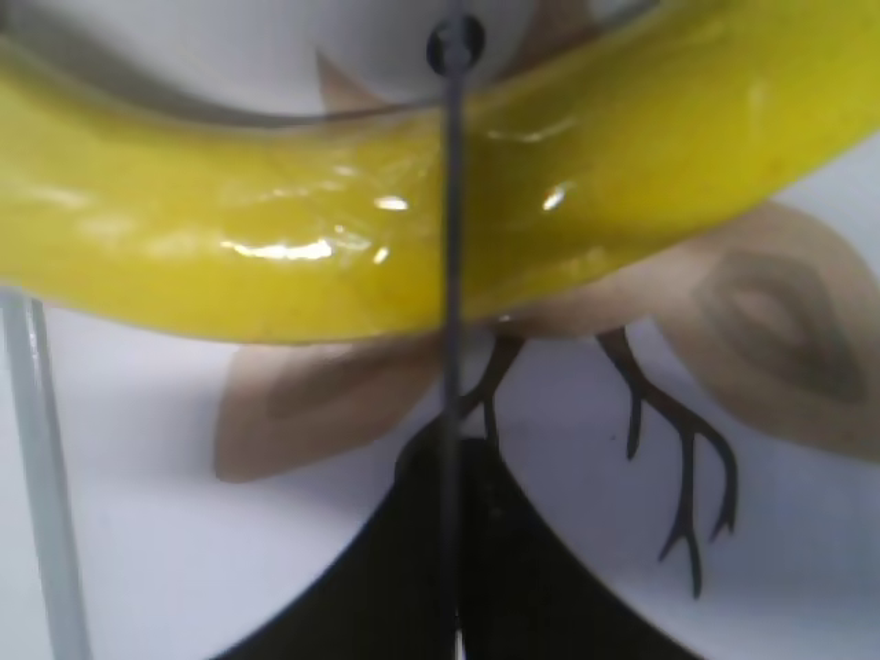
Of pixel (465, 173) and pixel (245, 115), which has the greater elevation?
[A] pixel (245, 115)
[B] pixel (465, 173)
B

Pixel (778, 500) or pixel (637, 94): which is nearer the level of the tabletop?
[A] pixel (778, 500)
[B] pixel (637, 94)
A

